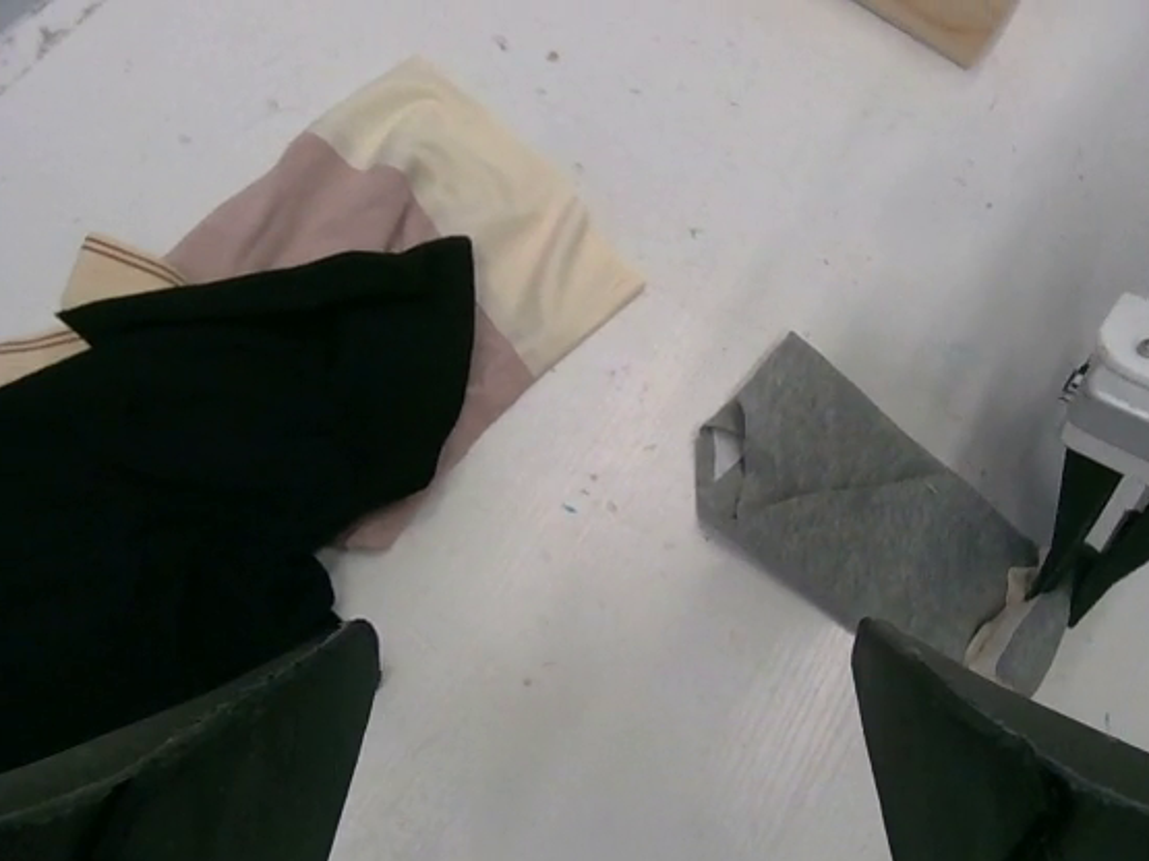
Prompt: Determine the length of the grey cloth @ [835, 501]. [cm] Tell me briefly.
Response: 15.7 centimetres or so.

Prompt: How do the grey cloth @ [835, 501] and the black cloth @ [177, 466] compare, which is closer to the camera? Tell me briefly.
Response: Going with the black cloth.

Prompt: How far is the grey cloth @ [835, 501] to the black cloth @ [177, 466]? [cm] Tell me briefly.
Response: 28.1 centimetres

